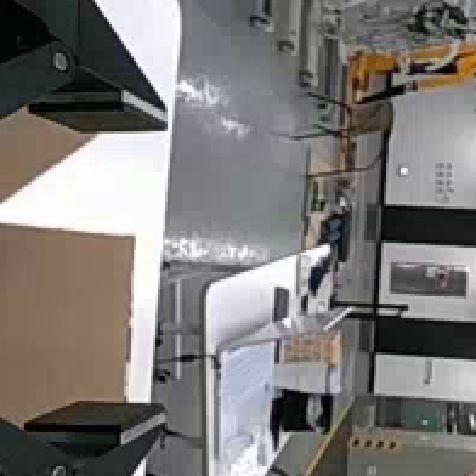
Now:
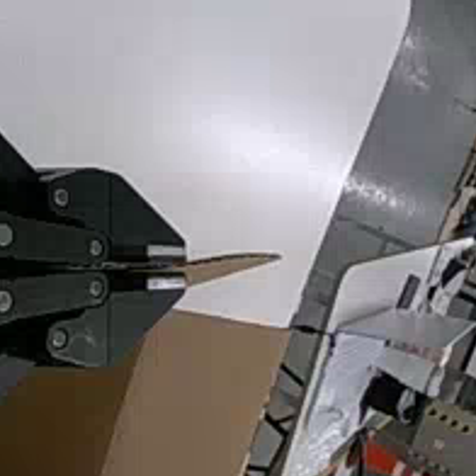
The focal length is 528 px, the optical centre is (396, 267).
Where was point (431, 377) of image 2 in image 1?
[328, 375]
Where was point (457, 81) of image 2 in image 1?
[270, 114]
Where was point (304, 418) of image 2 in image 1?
[214, 451]
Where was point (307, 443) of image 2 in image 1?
[226, 472]
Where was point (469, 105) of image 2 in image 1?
[289, 134]
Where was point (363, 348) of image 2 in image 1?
[251, 364]
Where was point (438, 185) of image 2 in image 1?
[284, 217]
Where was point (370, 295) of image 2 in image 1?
[241, 311]
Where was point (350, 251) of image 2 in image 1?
hidden
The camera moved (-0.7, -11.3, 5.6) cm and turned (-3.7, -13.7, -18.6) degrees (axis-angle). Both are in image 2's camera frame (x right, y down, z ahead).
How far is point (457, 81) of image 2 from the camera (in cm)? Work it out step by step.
In image 1: (270, 114)
Lens distortion: small
With the camera's turn undone = (270, 114) rotated by (3.7, 13.7, 18.6) degrees = (456, 67)
Parallax in y = 67 − 81 = -14 px
Pixels from centre = 67 − 267 = -200 px
Depth = (focal length × move down − pixels from centre × move ahead) ÷ parallax = (528 × (-11.3) − (-200) × 5.6) ÷ (-14) = (-5966.4 − (-1120)) ÷ (-14) = -4846.4 ÷ (-14) = 346.2 cm
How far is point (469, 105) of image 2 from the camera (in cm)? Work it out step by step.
In image 1: (289, 134)
Lens distortion: small
With the camera's turn undone = (289, 134) rotated by (3.7, 13.7, 18.6) degrees = (468, 92)
Parallax in y = 92 − 105 = -13 px
Pixels from centre = 92 − 267 = -175 px
Depth = (focal length × move down − pixels from centre × move ahead) ÷ parallax = (528 × (-11.3) − (-175) × 5.6) ÷ (-13) = (-5966.4 − (-980)) ÷ (-13) = -4986.4 ÷ (-13) = 383.6 cm
